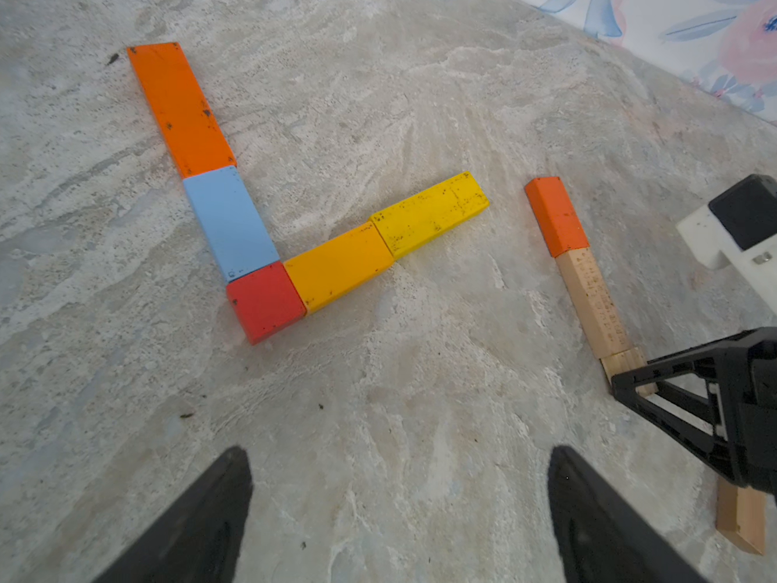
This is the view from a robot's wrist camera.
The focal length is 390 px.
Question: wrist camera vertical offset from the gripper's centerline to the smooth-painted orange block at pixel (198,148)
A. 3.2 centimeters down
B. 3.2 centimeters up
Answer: B

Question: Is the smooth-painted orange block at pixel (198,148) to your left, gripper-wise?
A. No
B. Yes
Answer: B

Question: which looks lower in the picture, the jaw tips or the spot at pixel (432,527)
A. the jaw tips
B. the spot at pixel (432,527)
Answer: B

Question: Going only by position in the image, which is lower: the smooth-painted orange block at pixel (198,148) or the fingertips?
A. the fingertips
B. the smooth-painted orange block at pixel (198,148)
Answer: A

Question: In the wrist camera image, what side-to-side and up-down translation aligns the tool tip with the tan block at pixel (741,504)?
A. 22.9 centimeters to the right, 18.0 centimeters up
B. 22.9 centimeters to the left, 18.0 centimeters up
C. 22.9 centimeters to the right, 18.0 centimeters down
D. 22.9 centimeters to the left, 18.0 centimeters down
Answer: C

